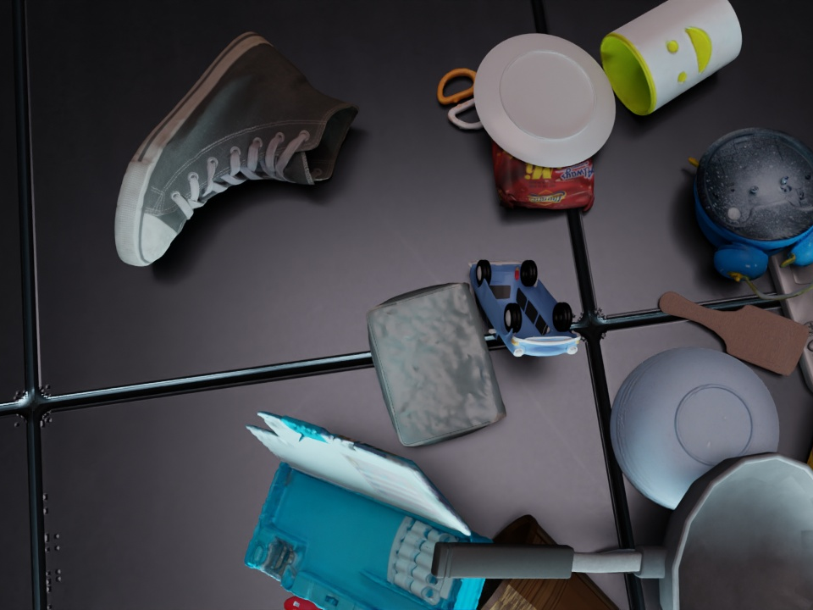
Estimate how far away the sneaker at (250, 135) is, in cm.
68.8
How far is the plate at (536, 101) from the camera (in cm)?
71.0
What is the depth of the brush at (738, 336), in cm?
71.8
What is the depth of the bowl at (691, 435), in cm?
67.1
